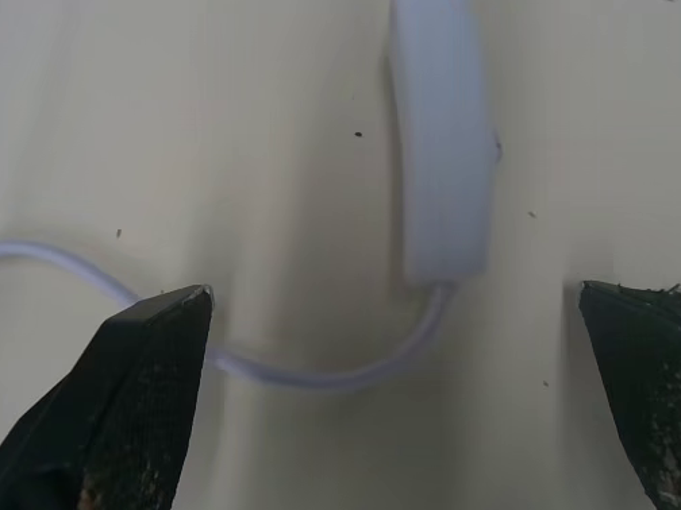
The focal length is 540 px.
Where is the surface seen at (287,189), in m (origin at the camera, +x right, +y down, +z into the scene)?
(-0.012, -0.015, 0.124)

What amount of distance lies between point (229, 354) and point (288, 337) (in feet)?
0.046

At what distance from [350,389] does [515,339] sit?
3.6 centimetres

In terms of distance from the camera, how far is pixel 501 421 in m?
0.107

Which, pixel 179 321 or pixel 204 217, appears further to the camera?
pixel 204 217

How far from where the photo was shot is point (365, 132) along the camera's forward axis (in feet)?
0.391

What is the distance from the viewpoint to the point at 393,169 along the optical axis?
0.381 ft

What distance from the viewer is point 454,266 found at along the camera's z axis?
105 millimetres

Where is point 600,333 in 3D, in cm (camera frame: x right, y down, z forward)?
(4.6, 1.4, 9.2)

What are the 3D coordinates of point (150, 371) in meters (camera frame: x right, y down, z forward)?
(-0.026, 0.016, 0.073)

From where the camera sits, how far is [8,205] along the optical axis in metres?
0.138

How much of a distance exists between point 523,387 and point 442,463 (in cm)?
2.3

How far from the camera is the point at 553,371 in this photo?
0.107 meters

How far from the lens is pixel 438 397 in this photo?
110 mm

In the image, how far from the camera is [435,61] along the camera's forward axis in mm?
97

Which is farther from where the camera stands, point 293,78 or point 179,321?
point 293,78

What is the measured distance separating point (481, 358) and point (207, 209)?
71 millimetres

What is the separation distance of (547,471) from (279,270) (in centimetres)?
7.0

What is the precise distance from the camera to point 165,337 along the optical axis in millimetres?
80

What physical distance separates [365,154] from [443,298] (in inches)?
1.43
